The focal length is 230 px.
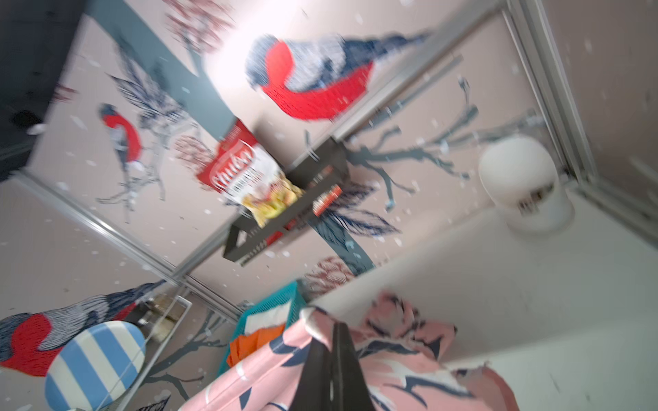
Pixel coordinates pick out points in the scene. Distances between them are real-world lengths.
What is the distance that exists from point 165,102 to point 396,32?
556 millimetres

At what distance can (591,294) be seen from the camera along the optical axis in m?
0.384

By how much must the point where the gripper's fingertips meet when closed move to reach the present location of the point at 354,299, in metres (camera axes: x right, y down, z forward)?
(0.081, 0.238, 0.647)

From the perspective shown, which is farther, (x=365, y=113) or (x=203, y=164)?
(x=203, y=164)

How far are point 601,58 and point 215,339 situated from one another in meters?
1.218

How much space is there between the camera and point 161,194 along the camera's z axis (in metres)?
0.699

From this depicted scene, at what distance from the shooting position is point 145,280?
790 millimetres

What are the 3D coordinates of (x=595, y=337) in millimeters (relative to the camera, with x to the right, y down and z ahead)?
(404, 190, 349)

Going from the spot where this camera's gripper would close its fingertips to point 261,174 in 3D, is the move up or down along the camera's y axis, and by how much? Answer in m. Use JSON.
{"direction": "up", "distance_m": 0.116}

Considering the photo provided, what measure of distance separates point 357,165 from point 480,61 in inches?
13.11

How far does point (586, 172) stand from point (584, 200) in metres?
0.070

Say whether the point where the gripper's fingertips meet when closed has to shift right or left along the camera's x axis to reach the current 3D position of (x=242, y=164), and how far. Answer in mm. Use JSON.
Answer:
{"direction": "left", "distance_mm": 203}

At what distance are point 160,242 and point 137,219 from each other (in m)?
0.096

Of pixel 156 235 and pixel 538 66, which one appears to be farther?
pixel 156 235

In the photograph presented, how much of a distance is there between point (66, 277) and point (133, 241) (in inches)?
6.76

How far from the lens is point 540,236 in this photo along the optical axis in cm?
48.9

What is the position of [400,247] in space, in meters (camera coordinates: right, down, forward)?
(0.231, 0.132, 0.748)

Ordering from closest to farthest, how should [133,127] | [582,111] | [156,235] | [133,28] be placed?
[582,111]
[133,28]
[133,127]
[156,235]

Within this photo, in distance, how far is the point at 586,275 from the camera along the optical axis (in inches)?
15.92

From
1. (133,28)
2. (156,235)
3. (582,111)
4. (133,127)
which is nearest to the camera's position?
(582,111)

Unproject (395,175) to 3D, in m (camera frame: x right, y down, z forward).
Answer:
(0.185, -0.073, 0.639)

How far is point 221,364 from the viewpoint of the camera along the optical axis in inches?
32.62

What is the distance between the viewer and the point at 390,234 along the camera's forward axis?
732 mm

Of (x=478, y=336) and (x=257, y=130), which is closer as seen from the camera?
(x=478, y=336)

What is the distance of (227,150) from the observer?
1.749ft

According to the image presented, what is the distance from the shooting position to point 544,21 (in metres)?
0.386

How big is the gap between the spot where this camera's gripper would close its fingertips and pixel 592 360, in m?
0.483
